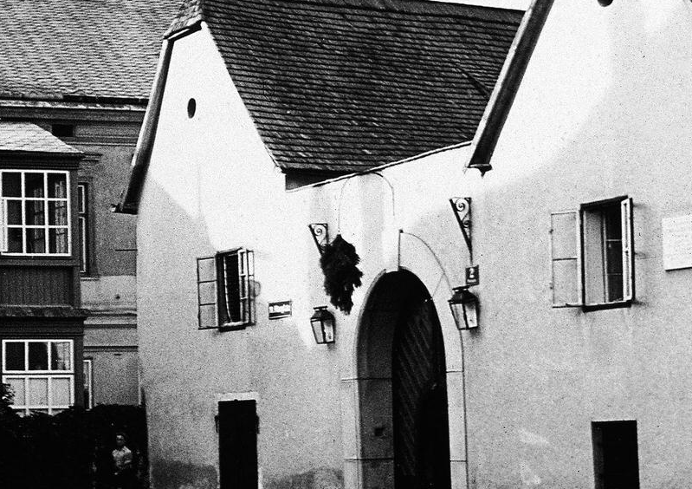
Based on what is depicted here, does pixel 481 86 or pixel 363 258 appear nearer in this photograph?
pixel 363 258

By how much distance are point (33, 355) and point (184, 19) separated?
835 cm

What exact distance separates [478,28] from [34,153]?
862cm

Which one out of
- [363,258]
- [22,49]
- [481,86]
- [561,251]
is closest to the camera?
[561,251]

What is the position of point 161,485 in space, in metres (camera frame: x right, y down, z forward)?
(-2.87, 3.73, 33.08)

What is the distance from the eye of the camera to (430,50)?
107 ft

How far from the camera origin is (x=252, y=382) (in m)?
29.7

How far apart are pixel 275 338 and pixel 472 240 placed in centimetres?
557

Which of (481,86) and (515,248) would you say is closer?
(515,248)

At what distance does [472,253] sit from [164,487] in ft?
33.7

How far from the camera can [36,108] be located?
4142 cm

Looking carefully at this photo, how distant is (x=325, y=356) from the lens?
27742mm

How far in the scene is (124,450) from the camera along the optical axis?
109 ft

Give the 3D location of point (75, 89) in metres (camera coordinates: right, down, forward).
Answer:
(-5.36, -3.07, 42.08)

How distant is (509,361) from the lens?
77.2 feet

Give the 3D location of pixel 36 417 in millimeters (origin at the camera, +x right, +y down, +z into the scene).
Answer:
(-5124, 2862, 35300)

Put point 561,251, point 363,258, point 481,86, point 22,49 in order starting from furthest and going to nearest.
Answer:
1. point 22,49
2. point 481,86
3. point 363,258
4. point 561,251

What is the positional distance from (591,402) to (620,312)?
3.52 feet

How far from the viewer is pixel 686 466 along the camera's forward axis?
2067 cm

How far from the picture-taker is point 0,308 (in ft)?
121

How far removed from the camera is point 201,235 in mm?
31518

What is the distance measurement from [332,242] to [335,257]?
326mm
